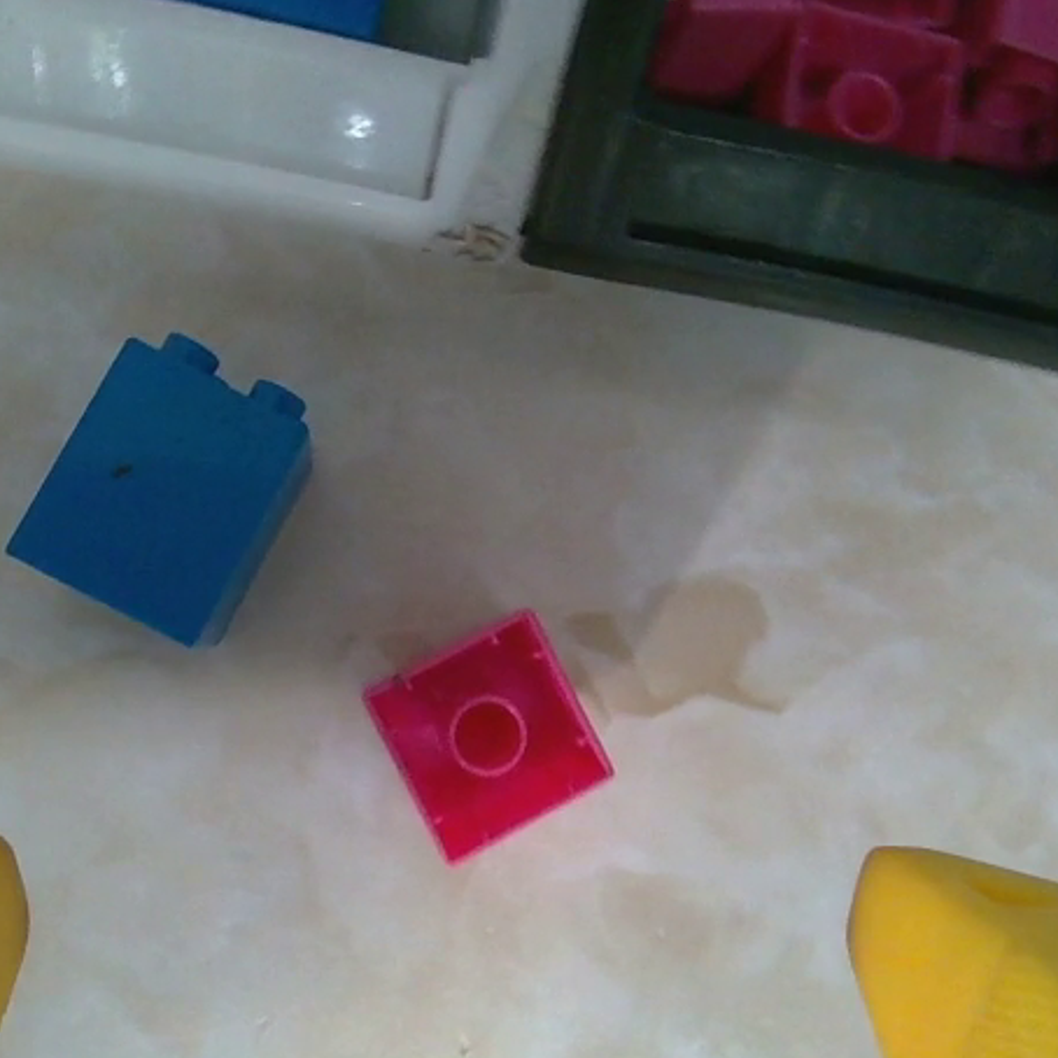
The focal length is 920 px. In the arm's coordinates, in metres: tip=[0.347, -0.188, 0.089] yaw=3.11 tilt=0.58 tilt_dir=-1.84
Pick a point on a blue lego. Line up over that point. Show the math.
Blue lego: at (168, 495)
Spot straight below the gripper: (371, 783)
Gap right in the picture ≈ -0.035 m
Gap up in the picture ≈ 0.048 m
Picture right, in the arm's axes = (cos(yaw), sin(yaw)) = (cos(3.11), sin(3.11)) = (-1.000, 0.032)
Picture up, in the arm's axes = (-sin(yaw), cos(yaw)) = (-0.032, -1.000)
Move = gap right × picture right + gap up × picture up = -0.035 × (-1.000, 0.032) + 0.048 × (-0.032, -1.000) = (0.033, -0.049) m
New position = tip + move = (0.347, -0.188) + (0.033, -0.049) = (0.380, -0.237) m
Distance to move = √(0.033² + (-0.049)²) = 0.059 m
Lined up already (within 0.02 m)? 0.059 ≥ 0.02, so no
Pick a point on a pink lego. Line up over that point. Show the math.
Pink lego: at (483, 728)
Spot straight below the gripper: (371, 783)
Gap right in the picture ≈ 0.017 m
Gap up in the picture ≈ 0.013 m
Picture right, in the arm's axes = (cos(yaw), sin(yaw)) = (cos(3.11), sin(3.11)) = (-1.000, 0.032)
Picture up, in the arm's axes = (-sin(yaw), cos(yaw)) = (-0.032, -1.000)
Move = gap right × picture right + gap up × picture up = 0.017 × (-1.000, 0.032) + 0.013 × (-0.032, -1.000) = (-0.017, -0.012) m
New position = tip + move = (0.347, -0.188) + (-0.017, -0.012) = (0.330, -0.200) m
Distance to move = √((-0.017)² + (-0.012)²) = 0.021 m
Lined up already (within 0.02 m)? 0.021 ≥ 0.02, so no
